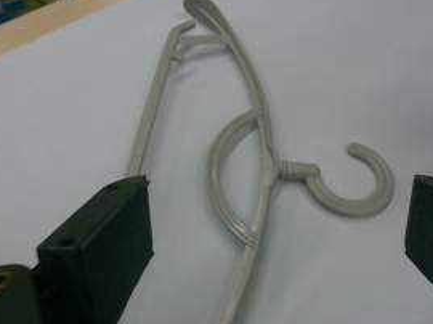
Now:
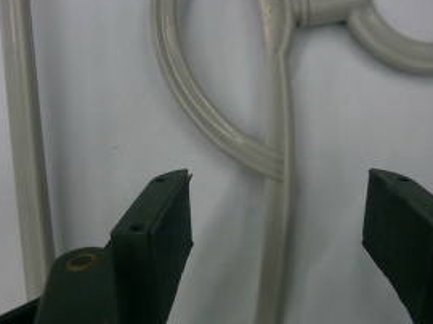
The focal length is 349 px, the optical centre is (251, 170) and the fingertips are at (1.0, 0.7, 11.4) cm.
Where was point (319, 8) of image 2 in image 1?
[292, 171]
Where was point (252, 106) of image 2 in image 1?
[247, 210]
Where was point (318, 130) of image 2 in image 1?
[281, 231]
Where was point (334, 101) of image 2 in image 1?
[293, 219]
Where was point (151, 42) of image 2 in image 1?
[203, 175]
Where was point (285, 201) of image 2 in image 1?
[252, 258]
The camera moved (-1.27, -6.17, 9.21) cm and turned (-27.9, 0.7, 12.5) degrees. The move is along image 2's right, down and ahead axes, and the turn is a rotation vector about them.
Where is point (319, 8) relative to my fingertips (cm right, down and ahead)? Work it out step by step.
Same point in image 1: (292, 171)
Lens distortion: small
With the camera's turn undone = (292, 171) rotated by (27.9, -0.7, -12.5) degrees = (272, -22)
Shift in x = 272 - 319 = -47 px
Pixels from centre = 272 - 251 = 21 px
Depth = (focal length * move right - pixels from centre * move ahead) / shift = (349 * (-1.27) - 21 * 9.21) / (-47) = (-443.23 - 193.41) / (-47) = -636.64 / (-47) = 13.5 cm
Right of the camera = (x - centre x) * depth / focal length = (319 - 251) * 13.5 / 349 = 2.6 cm
Down from the camera = (y - centre y) * depth / focal length = (8 - 170) * 13.5 / 349 = -6.3 cm
Offset = (right, down, depth) - fingertips = (2.6, -6.3, 13.5) - (1.0, 0.7, 11.4) = (1.6, -7.0, 2.1) cm
Between the fingers? no
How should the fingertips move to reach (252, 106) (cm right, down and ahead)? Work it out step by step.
Same point in image 1: (247, 210)
Lens distortion: small
With the camera's turn undone = (247, 210) rotated by (27.9, -0.7, -12.5) degrees = (232, 35)
Shift in y = 35 - 106 = -71 px
Pixels from centre = 35 - 170 = -135 px
Depth = (focal length * move down - pixels from centre * move ahead) / shift = (349 * (-6.17) - (-135) * 9.21) / (-71) = (-2153.33 - (-1243.35)) / (-71) = -909.98 / (-71) = 12.8 cm
Right of the camera = (x - centre x) * depth / focal length = (252 - 251) * 12.8 / 349 = 0.0 cm
Down from the camera = (y - centre y) * depth / focal length = (106 - 170) * 12.8 / 349 = -2.3 cm
Offset = (right, down, depth) - fingertips = (0.0, -2.3, 12.8) - (1.0, 0.7, 11.4) = (-1.0, -3.0, 1.4) cm
Between the fingers? no
